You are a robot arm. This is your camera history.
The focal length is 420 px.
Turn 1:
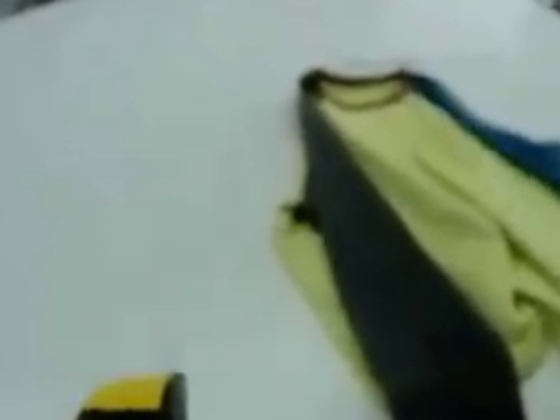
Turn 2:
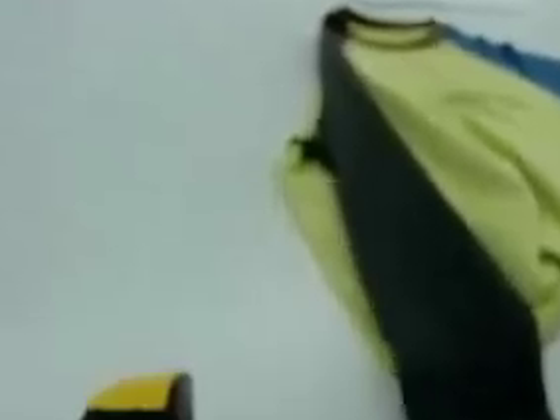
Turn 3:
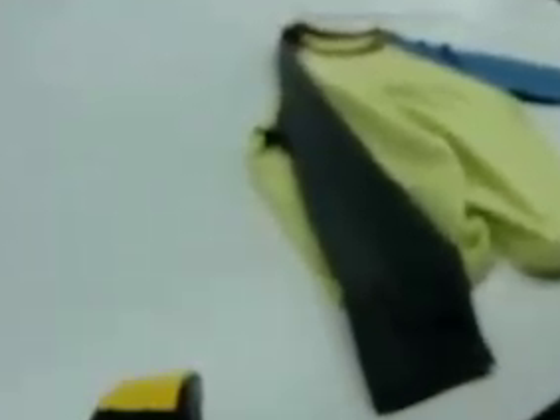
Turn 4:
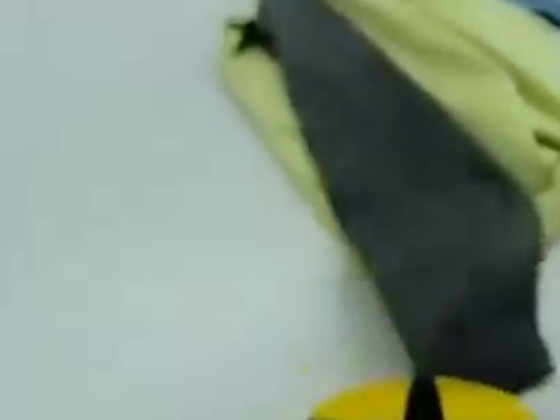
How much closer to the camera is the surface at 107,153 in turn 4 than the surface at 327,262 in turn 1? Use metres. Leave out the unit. 0.114
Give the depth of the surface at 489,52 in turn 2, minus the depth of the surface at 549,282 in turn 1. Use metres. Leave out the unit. 0.161
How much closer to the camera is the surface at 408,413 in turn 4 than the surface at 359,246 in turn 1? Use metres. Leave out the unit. 0.234
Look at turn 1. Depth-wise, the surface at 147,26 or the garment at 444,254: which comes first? garment at 444,254
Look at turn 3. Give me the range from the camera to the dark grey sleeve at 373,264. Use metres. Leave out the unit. 0.276
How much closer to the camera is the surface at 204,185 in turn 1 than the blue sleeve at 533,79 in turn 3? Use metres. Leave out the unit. 0.094
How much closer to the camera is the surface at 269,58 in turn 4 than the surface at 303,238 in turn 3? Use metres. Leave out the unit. 0.066
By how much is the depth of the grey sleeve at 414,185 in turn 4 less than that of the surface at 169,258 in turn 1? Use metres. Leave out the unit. 0.154
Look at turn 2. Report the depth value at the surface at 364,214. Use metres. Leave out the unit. 0.277
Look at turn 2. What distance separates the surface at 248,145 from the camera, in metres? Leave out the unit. 0.335
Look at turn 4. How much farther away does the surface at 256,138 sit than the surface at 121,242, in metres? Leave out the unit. 0.040
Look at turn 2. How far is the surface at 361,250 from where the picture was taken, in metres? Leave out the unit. 0.260
